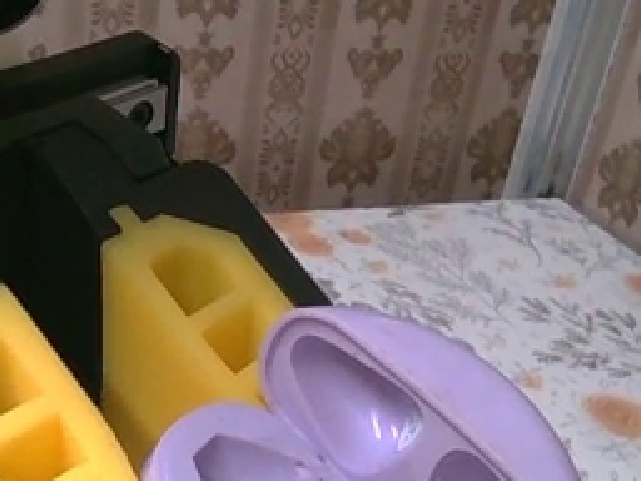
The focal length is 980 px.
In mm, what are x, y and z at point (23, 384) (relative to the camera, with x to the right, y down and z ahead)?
(-37, 18, 117)

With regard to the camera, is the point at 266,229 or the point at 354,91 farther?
the point at 354,91

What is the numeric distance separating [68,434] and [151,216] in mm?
37

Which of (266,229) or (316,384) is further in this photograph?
(266,229)

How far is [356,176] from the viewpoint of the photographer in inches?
33.43

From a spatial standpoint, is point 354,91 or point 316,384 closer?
point 316,384

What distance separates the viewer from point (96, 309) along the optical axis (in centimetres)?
14.0

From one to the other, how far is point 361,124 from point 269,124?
0.082m

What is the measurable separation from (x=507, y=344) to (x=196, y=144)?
0.298 meters

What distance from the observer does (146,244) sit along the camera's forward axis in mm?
136

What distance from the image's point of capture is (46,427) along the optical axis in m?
0.113

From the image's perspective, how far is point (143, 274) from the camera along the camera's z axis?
133 millimetres

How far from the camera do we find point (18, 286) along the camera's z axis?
15.2cm

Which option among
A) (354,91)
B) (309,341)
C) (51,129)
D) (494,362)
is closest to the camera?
(309,341)

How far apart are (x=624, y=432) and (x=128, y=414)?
18.06 inches

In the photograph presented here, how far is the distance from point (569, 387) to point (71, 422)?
0.504 m

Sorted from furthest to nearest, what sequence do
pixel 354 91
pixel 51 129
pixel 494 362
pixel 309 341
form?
pixel 354 91 > pixel 494 362 > pixel 51 129 > pixel 309 341

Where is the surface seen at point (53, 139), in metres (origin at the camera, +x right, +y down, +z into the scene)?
(-0.039, -0.015, 0.142)

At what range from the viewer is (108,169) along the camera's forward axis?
5.57 inches

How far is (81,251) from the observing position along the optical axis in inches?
5.45

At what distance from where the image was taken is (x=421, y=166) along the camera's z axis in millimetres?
873

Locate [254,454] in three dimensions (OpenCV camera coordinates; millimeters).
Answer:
(-8, 26, 117)

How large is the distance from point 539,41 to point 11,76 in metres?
0.755
